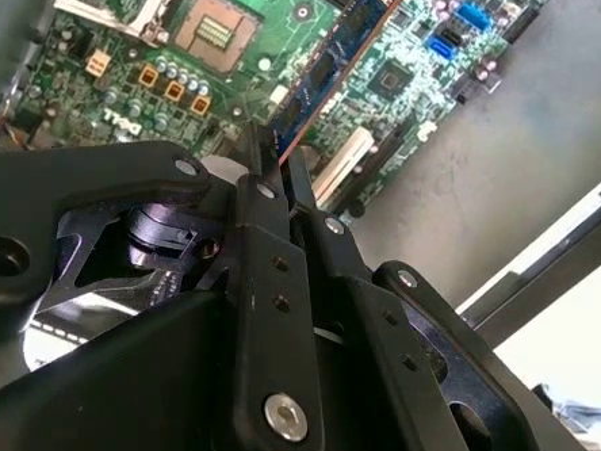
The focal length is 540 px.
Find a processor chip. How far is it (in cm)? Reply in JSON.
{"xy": [217, 30], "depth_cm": 32.2}
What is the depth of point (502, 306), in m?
0.23
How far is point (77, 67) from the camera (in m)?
0.33
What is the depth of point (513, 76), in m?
0.31
